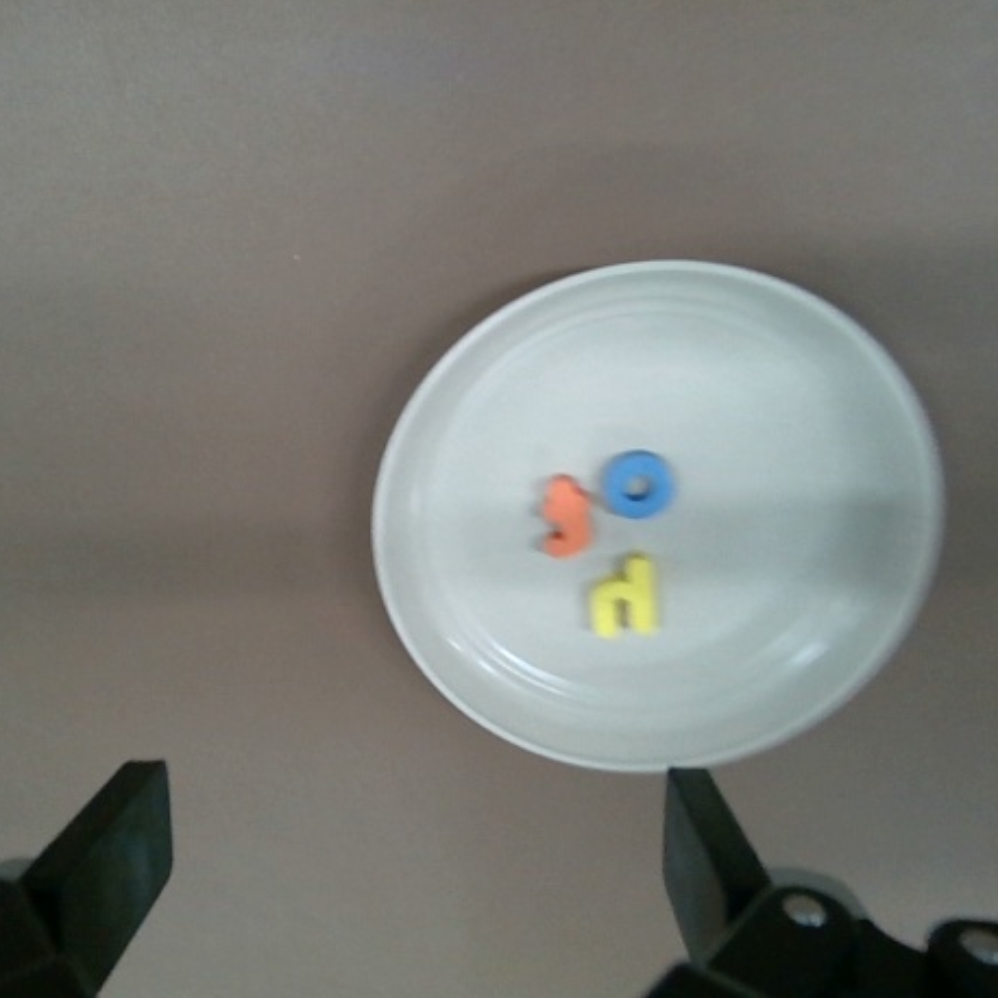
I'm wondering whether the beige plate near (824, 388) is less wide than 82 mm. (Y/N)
N
